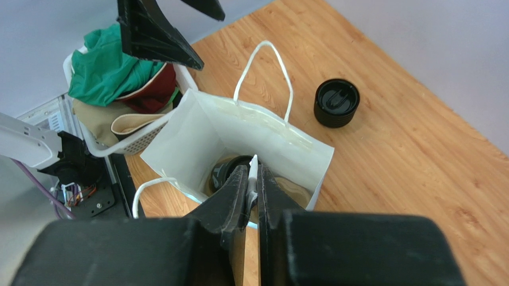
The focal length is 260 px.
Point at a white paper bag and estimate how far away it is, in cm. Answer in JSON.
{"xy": [263, 134], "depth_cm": 38.9}
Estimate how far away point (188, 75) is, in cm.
58.6
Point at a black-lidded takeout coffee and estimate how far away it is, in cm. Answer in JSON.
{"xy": [337, 102], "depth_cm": 54.6}
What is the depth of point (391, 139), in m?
0.556
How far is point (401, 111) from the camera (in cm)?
57.9
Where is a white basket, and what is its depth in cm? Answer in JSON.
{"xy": [143, 138], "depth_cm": 57.9}
